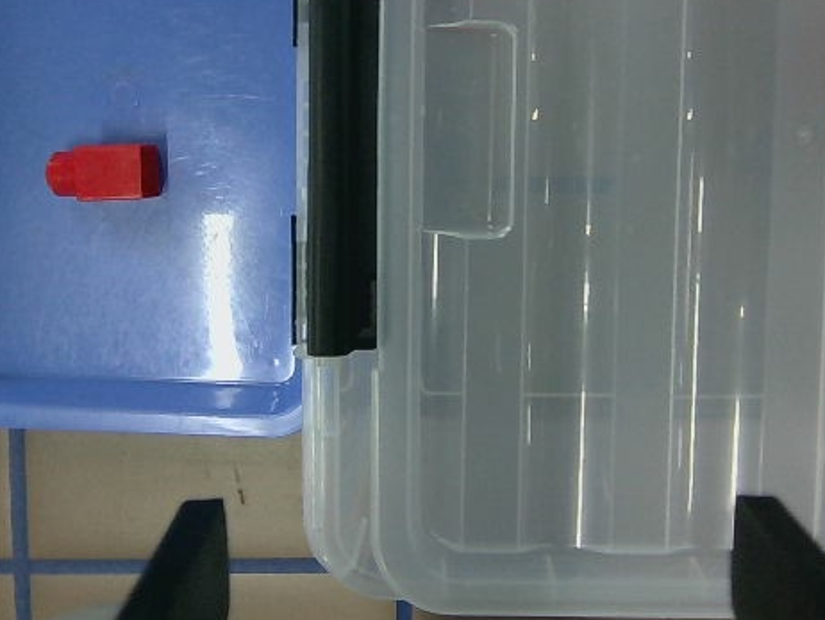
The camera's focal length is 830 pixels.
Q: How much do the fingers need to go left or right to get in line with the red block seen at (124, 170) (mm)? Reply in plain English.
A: Centering the tool tip on the red block seen at (124, 170) calls for a sideways translation of 179 mm to the left.
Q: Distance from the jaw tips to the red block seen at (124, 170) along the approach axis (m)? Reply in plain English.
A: The gripper's remaining advance to be level with the red block seen at (124, 170) is 0.309 m.
